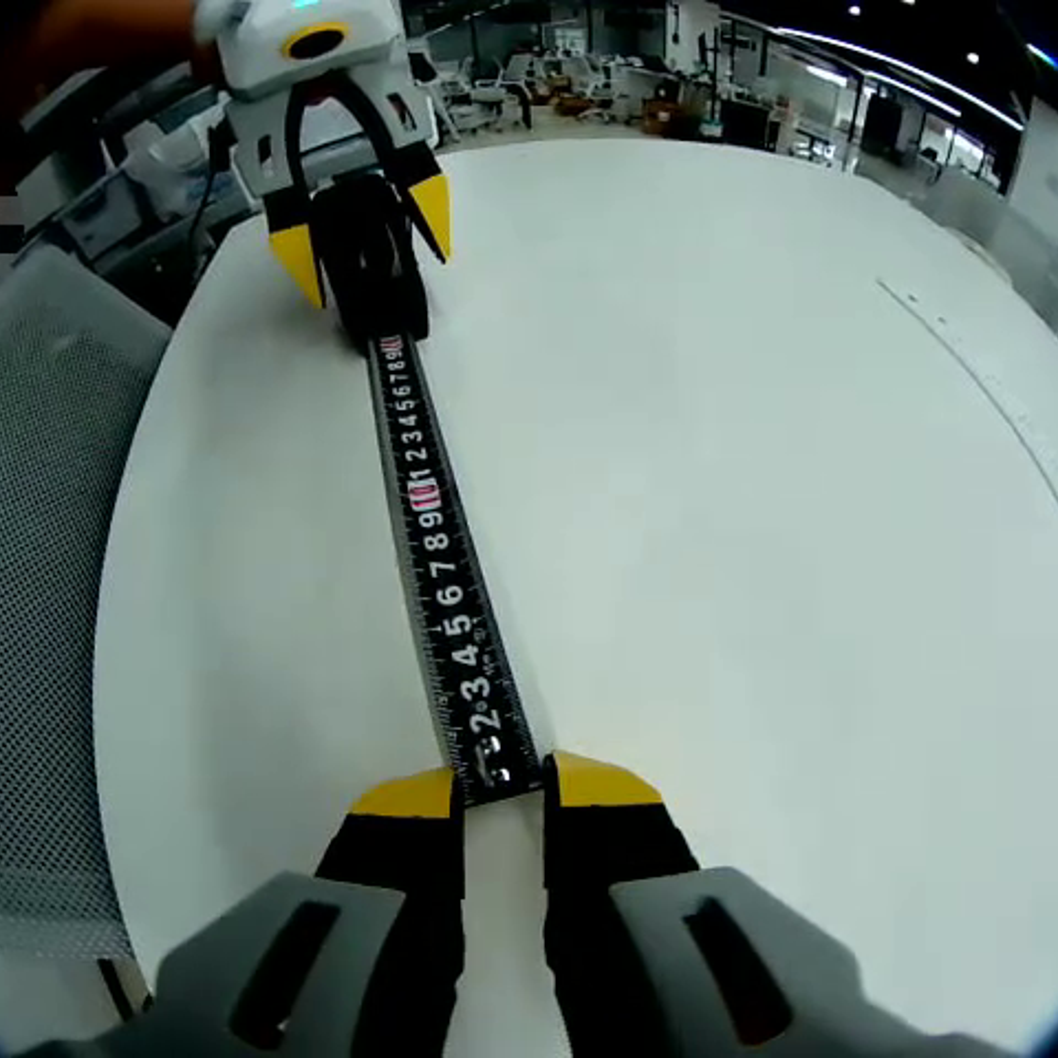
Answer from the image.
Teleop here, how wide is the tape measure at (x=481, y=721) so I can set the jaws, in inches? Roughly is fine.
1
